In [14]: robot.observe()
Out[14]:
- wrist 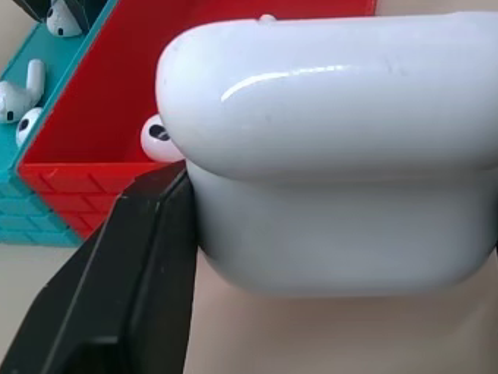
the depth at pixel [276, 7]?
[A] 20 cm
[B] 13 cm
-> A
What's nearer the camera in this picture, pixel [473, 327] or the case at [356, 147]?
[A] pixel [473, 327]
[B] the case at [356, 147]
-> B
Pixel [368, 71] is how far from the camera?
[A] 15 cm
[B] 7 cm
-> B
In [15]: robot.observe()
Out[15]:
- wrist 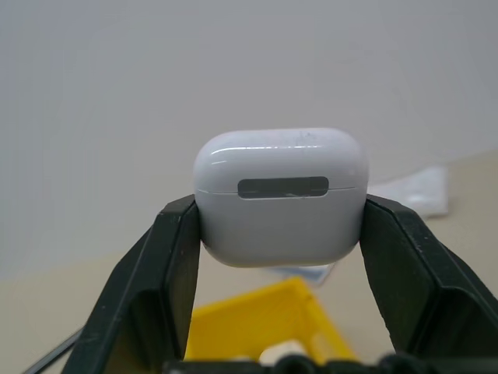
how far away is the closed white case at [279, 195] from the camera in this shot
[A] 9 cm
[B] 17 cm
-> A
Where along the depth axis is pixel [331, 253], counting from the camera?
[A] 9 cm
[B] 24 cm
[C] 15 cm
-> A
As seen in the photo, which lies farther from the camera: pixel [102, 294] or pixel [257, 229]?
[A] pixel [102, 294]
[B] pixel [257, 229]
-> B
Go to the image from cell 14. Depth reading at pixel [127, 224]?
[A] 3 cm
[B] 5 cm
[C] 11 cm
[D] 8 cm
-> D
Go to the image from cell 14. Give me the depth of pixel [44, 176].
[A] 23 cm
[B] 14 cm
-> B
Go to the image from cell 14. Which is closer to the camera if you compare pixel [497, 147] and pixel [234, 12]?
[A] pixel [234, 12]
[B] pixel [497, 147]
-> B
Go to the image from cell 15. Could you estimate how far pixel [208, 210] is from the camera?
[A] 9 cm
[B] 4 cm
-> A
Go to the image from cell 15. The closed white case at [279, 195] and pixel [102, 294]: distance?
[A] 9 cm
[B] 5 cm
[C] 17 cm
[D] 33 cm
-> B
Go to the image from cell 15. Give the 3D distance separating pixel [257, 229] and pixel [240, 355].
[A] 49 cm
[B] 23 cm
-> B
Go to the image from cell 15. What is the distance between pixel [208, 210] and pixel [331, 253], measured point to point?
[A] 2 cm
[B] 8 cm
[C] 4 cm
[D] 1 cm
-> C
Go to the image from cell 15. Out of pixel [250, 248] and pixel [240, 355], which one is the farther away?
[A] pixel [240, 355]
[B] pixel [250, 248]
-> A
